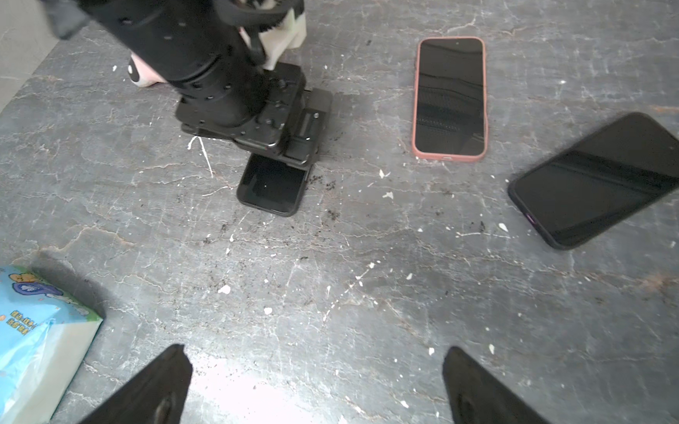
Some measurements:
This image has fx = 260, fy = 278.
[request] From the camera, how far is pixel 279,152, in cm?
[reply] 21 cm.
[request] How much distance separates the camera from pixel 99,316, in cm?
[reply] 26 cm.
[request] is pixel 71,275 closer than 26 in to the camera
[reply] Yes.
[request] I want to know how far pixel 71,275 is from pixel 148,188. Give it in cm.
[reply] 12 cm.
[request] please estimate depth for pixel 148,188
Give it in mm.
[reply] 303 mm.
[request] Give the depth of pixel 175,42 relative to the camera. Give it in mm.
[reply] 122 mm.
